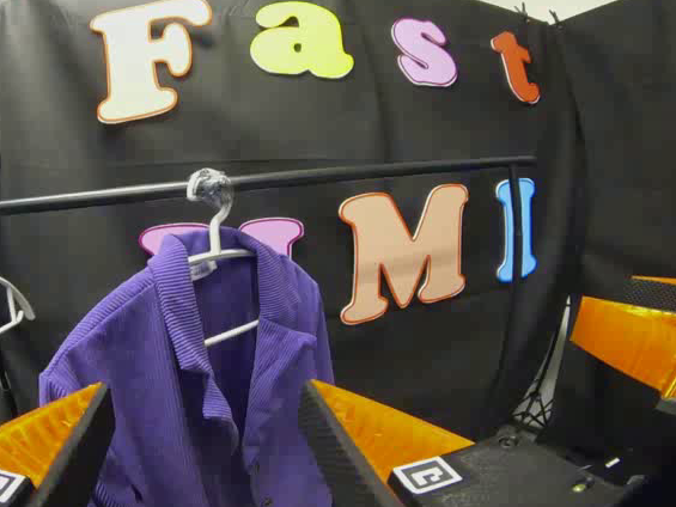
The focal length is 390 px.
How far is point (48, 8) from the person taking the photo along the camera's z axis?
0.518 metres

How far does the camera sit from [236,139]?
0.679 metres

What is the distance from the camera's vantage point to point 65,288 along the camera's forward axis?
23.02 inches

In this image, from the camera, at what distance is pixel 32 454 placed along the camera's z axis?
0.230 feet

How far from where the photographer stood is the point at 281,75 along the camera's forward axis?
70.2 cm

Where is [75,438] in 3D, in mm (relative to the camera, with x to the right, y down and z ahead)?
(-73, 71, 87)

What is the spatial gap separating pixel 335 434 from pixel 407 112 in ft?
2.662

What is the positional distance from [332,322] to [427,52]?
74.2 cm

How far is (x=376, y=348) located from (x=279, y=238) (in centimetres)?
33.7

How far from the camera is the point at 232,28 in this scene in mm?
666

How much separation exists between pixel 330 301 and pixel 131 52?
0.714 meters

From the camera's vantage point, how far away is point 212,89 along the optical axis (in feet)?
2.159

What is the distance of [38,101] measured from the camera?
21.12 inches

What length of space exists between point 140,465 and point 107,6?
3.164ft

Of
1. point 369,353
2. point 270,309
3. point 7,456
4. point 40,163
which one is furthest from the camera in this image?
point 369,353

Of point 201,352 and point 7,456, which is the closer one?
point 7,456

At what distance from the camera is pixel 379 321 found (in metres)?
0.789

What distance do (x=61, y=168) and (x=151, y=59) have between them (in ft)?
1.041

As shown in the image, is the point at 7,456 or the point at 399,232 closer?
the point at 7,456

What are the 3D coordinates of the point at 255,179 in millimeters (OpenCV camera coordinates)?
(-80, -82, 364)

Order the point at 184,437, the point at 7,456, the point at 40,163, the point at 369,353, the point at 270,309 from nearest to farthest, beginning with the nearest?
1. the point at 7,456
2. the point at 184,437
3. the point at 270,309
4. the point at 40,163
5. the point at 369,353

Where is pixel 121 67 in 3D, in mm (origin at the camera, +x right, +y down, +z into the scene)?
(-410, -430, 591)
